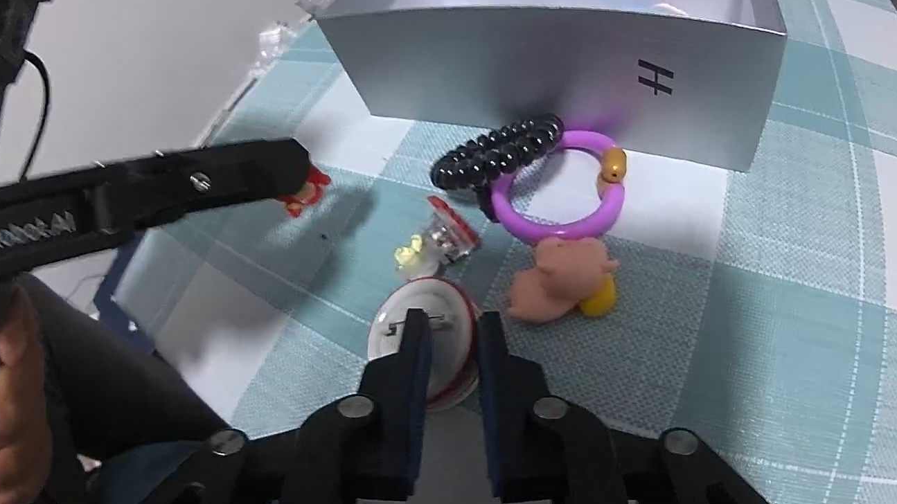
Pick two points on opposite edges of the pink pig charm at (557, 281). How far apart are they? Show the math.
Physical span ≈ 2.2 cm
Opposite edges: (532, 250), (578, 307)
Span in pixels = √((578 - 532)² + (307 - 250)²) = 73 px
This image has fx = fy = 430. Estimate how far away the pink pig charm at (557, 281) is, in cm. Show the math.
Distance from the camera = focal length · physical span / span in pixels = 430 · 2.2 / 73 = 13.0 cm
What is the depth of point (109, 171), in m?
0.07
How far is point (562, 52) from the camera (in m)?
0.13
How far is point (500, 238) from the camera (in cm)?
15.3
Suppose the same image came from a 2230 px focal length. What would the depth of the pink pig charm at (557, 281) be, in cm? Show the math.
Distance from the camera = focal length · physical span / span in pixels = 2230 · 2.2 / 73 = 67.2 cm
